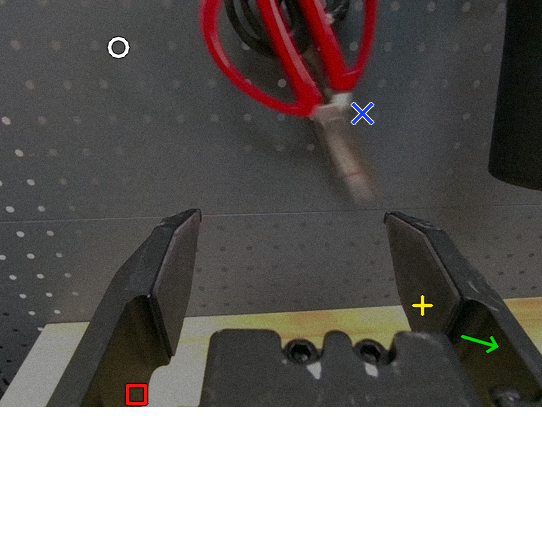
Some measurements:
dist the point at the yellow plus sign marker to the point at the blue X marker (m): 0.178
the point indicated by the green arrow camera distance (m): 0.070
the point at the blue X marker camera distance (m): 0.243
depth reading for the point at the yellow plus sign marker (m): 0.095
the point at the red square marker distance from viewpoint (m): 0.077
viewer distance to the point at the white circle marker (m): 0.210
